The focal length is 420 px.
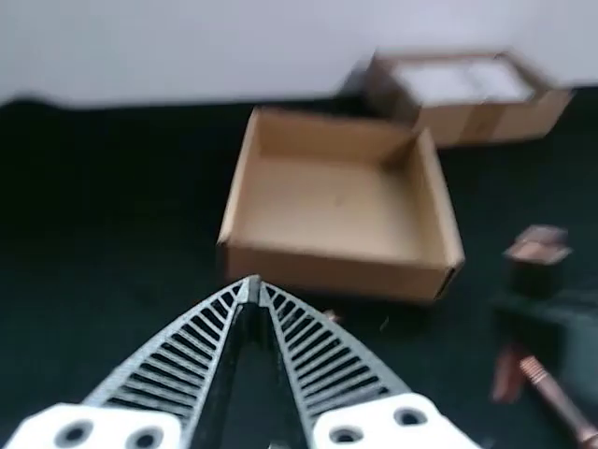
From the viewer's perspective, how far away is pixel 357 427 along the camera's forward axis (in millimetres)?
72

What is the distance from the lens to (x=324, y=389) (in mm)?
87

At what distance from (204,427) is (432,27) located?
0.626 metres

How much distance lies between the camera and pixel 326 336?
0.343 feet

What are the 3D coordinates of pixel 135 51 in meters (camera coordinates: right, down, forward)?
(-0.190, -0.202, 0.521)

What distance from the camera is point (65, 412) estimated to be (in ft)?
0.236

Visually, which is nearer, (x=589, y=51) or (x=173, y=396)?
(x=173, y=396)

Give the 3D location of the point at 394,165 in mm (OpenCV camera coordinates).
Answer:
(119, -60, 485)

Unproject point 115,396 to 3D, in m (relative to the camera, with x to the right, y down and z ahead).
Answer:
(-0.033, 0.034, 0.081)

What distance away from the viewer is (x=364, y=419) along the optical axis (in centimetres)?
7.4

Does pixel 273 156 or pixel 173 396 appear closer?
pixel 173 396

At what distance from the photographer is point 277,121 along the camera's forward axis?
1.476 feet

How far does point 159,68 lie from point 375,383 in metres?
0.537

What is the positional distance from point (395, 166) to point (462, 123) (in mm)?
102

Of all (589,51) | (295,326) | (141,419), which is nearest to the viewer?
(141,419)

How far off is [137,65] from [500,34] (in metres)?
0.509

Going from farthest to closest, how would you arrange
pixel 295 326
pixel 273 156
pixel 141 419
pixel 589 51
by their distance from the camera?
pixel 589 51, pixel 273 156, pixel 295 326, pixel 141 419

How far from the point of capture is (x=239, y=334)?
0.116 m

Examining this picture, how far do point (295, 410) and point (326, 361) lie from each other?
14mm

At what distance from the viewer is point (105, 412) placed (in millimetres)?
72

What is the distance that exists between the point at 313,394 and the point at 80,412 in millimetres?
42

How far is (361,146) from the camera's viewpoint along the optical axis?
1.545 ft

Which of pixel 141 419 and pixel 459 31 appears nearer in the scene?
pixel 141 419
